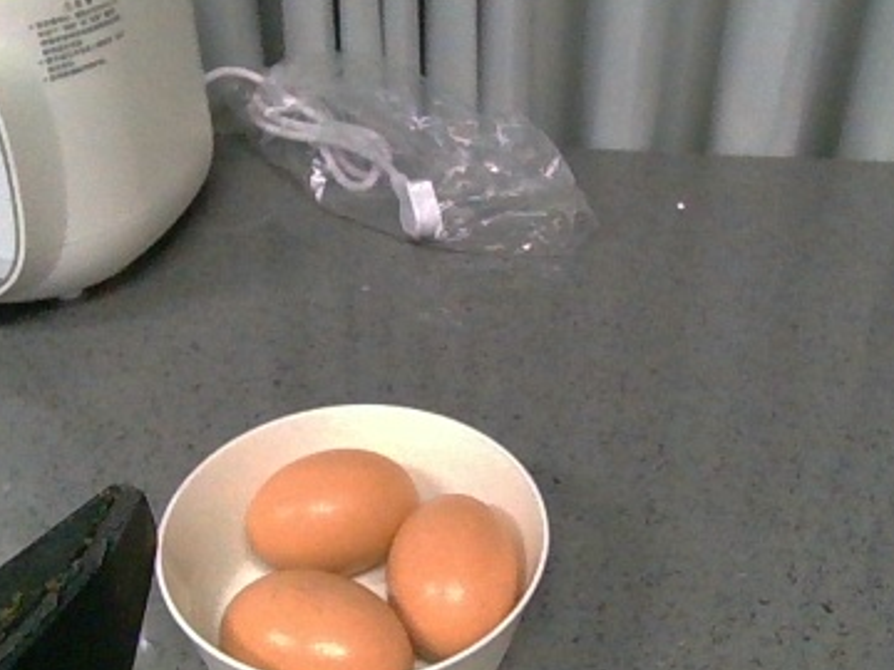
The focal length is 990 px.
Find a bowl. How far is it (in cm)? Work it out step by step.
Position in the image: (202, 552)
Opposite edges: (182, 485), (507, 647)
Size in the image = sqrt((507 - 182)^2 + (647 - 485)^2) = 363 px
Actual size ≈ 11.6 cm
Depth = focal length * actual size / size in the image = 990 * 11.6 / 363 = 31.6 cm
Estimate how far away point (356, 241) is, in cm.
57.8
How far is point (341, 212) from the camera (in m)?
0.608
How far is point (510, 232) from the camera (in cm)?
57.2
